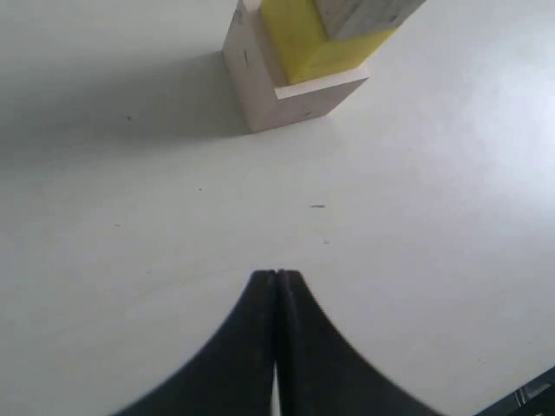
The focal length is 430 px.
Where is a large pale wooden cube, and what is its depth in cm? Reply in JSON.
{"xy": [272, 103], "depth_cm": 31.4}
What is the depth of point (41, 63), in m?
0.335
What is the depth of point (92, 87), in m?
0.343
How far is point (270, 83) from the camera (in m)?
0.305
